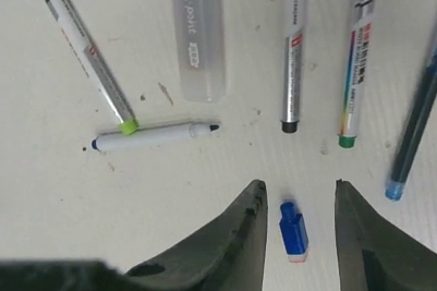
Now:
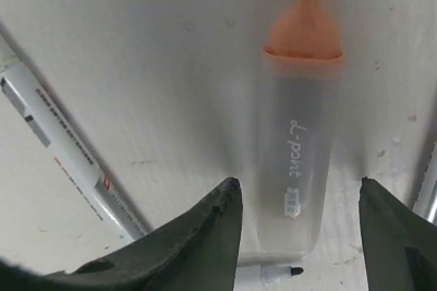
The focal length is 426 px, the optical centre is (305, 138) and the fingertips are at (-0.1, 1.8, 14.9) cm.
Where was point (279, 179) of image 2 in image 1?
[184, 37]
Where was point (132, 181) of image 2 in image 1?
[109, 53]
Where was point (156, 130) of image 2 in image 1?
[120, 13]
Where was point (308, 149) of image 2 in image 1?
[199, 12]
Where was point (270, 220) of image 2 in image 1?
[185, 73]
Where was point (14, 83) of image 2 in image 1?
out of view
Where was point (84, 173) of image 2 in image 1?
[78, 41]
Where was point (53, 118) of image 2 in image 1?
[61, 2]
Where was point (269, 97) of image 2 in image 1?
out of view
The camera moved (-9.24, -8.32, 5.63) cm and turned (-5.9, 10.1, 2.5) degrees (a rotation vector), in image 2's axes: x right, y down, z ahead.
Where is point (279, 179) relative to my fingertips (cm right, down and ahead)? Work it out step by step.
Same point in image 1: (184, 37)
Lens distortion: small
With the camera's turn undone = (184, 37) rotated by (5.9, -10.1, -2.5) degrees = (86, -12)
Parallax in x = 86 - 279 = -193 px
Pixels from centre = 86 - 305 = -219 px
Depth = (focal length · move right - pixels from centre · move ahead) / parallax = (426 · (-9.24) - (-219) · 5.63) / (-193) = (-3936.24 - (-1232.97)) / (-193) = -2703.27 / (-193) = 14.0 cm
Right of the camera = (x - centre x) · depth / focal length = (279 - 305) · 14.0 / 426 = -0.9 cm
Down from the camera = (y - centre y) · depth / focal length = (179 - 138) · 14.0 / 426 = 1.3 cm
From the fingertips = (right, down, depth) - fingertips = (-0.9, 1.3, 14.0) - (-0.1, 1.8, 14.9) = (-0.8, -0.5, -0.9) cm
Between the fingers? yes
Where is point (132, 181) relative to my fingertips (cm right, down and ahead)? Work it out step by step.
Same point in image 1: (109, 53)
Lens distortion: small
With the camera's turn undone = (109, 53) rotated by (5.9, -10.1, -2.5) degrees = (-4, 6)
Parallax in y = 6 - 181 = -175 px
Pixels from centre = 6 - 138 = -132 px
Depth = (focal length · move down - pixels from centre · move ahead) / parallax = (426 · (-8.32) - (-132) · 5.63) / (-175) = (-3544.32 - (-743.16)) / (-175) = -2801.16 / (-175) = 16.0 cm
Right of the camera = (x - centre x) · depth / focal length = (132 - 305) · 16.0 / 426 = -6.5 cm
Down from the camera = (y - centre y) · depth / focal length = (181 - 138) · 16.0 / 426 = 1.6 cm
From the fingertips = (right, down, depth) - fingertips = (-6.5, 1.6, 16.0) - (-0.1, 1.8, 14.9) = (-6.4, -0.2, 1.1) cm
Between the fingers? no
